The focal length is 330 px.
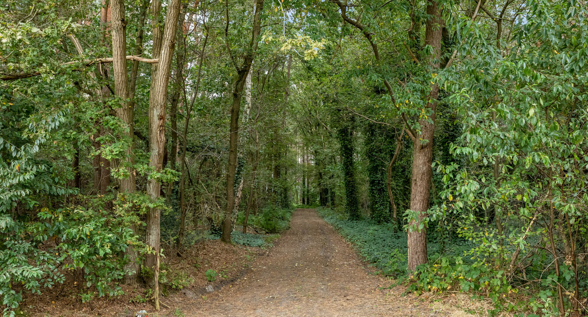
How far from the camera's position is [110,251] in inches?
201

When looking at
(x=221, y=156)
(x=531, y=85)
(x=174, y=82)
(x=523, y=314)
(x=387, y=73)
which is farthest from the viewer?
(x=221, y=156)

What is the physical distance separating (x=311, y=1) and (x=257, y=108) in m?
8.23

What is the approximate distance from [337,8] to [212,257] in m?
8.09

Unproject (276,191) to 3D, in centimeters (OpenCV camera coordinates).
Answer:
(-124, 231, 2327)

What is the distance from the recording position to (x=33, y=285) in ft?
14.9

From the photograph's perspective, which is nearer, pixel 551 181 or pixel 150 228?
pixel 551 181

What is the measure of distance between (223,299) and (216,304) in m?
0.46

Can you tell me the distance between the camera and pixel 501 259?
6.24m

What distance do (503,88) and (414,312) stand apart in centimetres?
431

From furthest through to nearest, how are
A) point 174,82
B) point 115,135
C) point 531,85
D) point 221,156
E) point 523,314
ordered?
point 221,156, point 174,82, point 115,135, point 523,314, point 531,85

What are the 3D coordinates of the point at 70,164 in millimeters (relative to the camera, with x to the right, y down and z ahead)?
(-5417, 154, 8086)

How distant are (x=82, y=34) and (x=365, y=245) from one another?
11427 millimetres

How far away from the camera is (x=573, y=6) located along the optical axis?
4.31 m

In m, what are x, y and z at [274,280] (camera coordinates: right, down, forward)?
(-0.57, 3.48, 9.48)

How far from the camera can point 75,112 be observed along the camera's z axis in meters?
5.50

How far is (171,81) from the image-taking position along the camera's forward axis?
33.7 ft

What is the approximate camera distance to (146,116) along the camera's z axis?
29.0 ft

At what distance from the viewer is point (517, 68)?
4172mm

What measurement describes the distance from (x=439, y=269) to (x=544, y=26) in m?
5.09

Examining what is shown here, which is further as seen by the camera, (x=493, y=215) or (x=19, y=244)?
(x=493, y=215)

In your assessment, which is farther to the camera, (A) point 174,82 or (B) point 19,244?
(A) point 174,82

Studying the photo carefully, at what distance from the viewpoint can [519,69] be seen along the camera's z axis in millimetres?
4230
